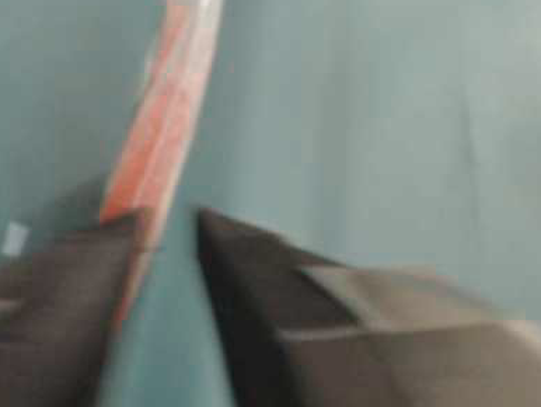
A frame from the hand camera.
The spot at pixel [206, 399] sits 347 millimetres from the camera.
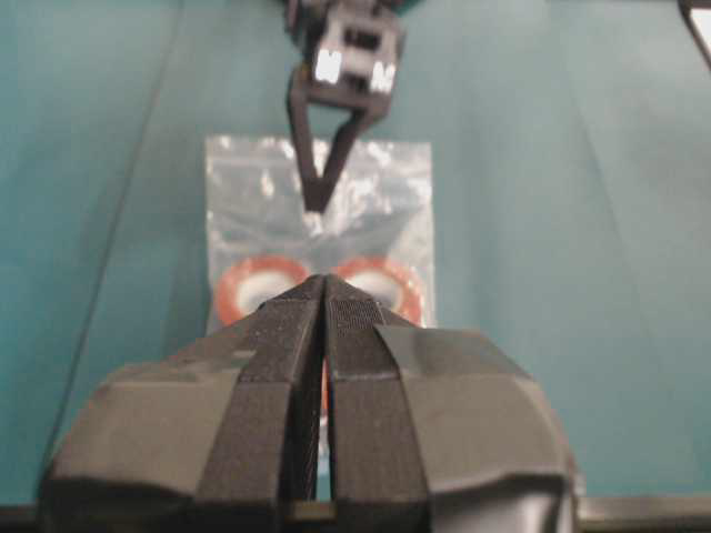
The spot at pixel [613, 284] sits 391 millimetres from the camera.
